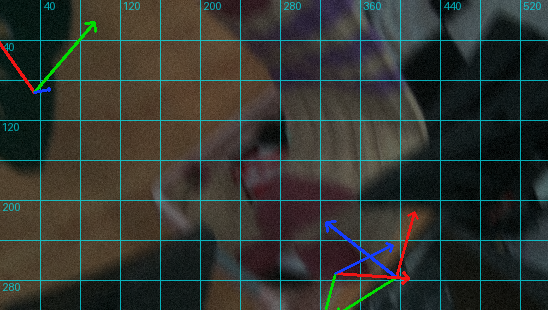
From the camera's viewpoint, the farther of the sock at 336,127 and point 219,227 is point 219,227.
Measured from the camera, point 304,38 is 15.5 cm away.
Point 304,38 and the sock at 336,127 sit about 5.8 cm from each other.
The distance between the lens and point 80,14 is 57.0 cm.
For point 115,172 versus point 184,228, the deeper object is point 115,172.
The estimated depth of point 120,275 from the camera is 9.2 cm.
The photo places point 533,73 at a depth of 18.1 cm.
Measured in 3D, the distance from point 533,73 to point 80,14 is 55.9 cm.
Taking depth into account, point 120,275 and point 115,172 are 41.8 cm apart.
